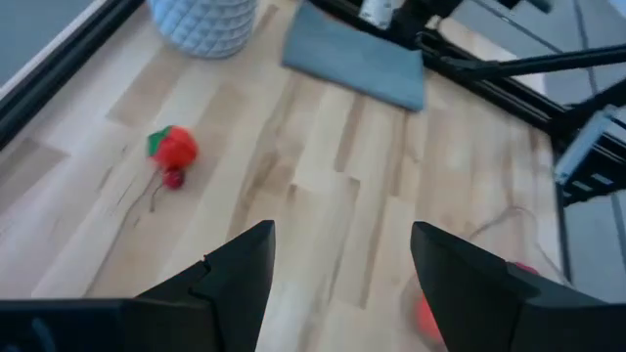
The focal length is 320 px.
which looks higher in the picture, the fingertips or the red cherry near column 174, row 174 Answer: The red cherry near column 174, row 174.
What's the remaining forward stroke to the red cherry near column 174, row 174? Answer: Approximately 8.6 inches.
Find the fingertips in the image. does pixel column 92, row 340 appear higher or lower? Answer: Lower.
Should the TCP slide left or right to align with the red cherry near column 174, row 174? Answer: Left.
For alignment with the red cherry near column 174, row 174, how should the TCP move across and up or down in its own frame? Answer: 6.3 inches left, 2.1 inches down.
